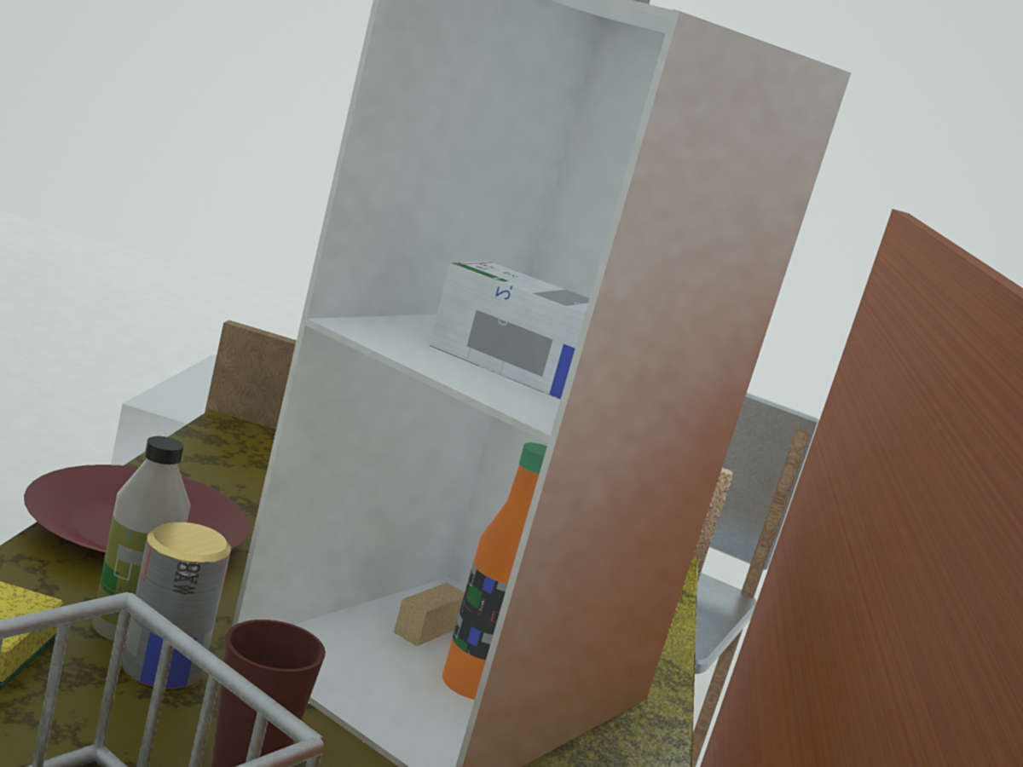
Input: How far is the box at pixel (x=509, y=324) from where the picture was taken? Round it.
Output: 101 cm
Input: Who is nearer to the camera, the spot at (x=459, y=575) or the can at pixel (x=179, y=596)?
Output: the can at pixel (x=179, y=596)
Input: Which is more close to camera, the spot at (x=683, y=245) or the spot at (x=492, y=136)?
Output: the spot at (x=683, y=245)
Input: Is the spot at (x=606, y=646) more in the foreground than the spot at (x=105, y=696)? (yes/no)
Output: no
Input: Using depth, how far is the box at pixel (x=509, y=324) from the can at pixel (x=179, y=596)? Round it.
Output: 34 cm
Input: How far away from the viewer does the spot at (x=413, y=335) sit? Round it.
Output: 107 cm
